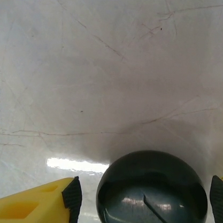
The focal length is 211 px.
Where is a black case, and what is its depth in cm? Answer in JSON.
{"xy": [152, 200], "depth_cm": 8.3}
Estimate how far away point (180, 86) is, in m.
0.088
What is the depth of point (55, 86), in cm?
9.4
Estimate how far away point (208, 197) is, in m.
0.104
